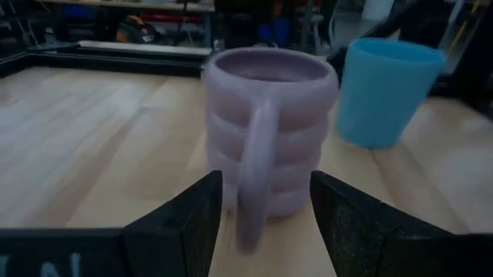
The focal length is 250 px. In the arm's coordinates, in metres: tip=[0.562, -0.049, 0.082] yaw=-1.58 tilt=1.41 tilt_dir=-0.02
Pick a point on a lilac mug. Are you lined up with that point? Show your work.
Lilac mug: pixel (271, 85)
Where the gripper would land if lowered straight down: (271, 184)
Offset right in the picture ≈ 0.001 m
Offset up in the picture ≈ 0.044 m
Picture right, in the arm's axes = (cos(yaw), sin(yaw)) = (cos(-1.58), sin(-1.58)) = (-0.009, -1.000)
Picture up, in the arm's axes = (-sin(yaw), cos(yaw)) = (1.000, -0.009)
Move = offset right * picture right + offset up * picture up = 0.001 * (-0.009, -1.000) + 0.044 * (1.000, -0.009) = (0.044, -0.001) m
Target = tip + move = (0.562, -0.049) + (0.044, -0.001) = (0.606, -0.050) m
Distance to move = sqrt(0.044^2 + (-0.001)^2) = 0.044 m
Lined up (within 0.02 m)? 0.044 >= 0.02, so no
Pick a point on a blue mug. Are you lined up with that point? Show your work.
Blue mug: pixel (393, 68)
Where the gripper would land if lowered straight down: (271, 184)
Offset right in the picture ≈ 0.118 m
Offset up in the picture ≈ 0.136 m
Picture right, in the arm's axes = (cos(yaw), sin(yaw)) = (cos(-1.58), sin(-1.58)) = (-0.009, -1.000)
Picture up, in the arm's axes = (-sin(yaw), cos(yaw)) = (1.000, -0.009)
Move = offset right * picture right + offset up * picture up = 0.118 * (-0.009, -1.000) + 0.136 * (1.000, -0.009) = (0.135, -0.119) m
Target = tip + move = (0.562, -0.049) + (0.135, -0.119) = (0.697, -0.168) m
Distance to move = sqrt(0.135^2 + (-0.119)^2) = 0.180 m
Lined up (within 0.02 m)? 0.180 >= 0.02, so no
